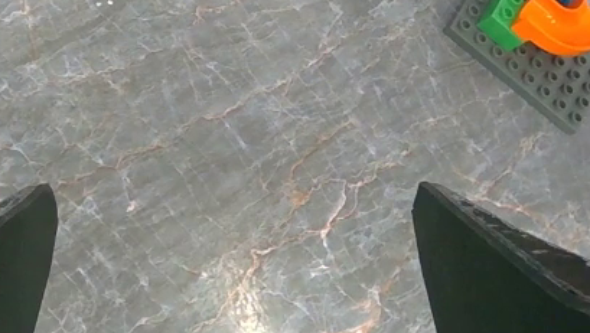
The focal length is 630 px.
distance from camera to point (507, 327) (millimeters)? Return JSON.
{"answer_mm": 104}

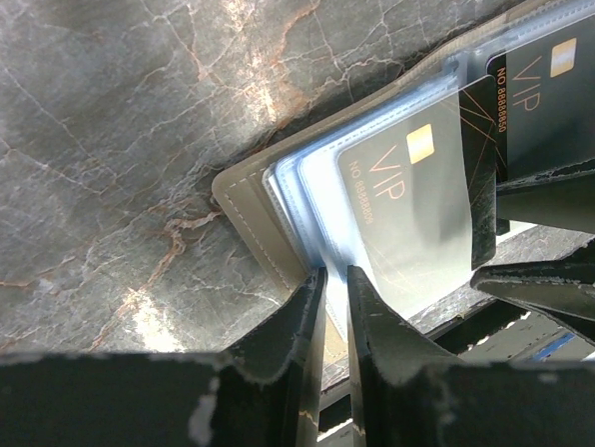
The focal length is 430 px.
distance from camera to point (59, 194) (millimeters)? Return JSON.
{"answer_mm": 105}

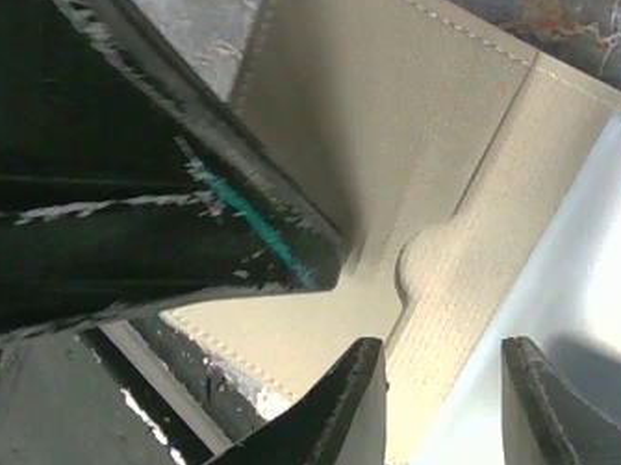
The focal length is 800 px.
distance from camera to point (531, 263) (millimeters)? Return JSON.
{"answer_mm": 164}

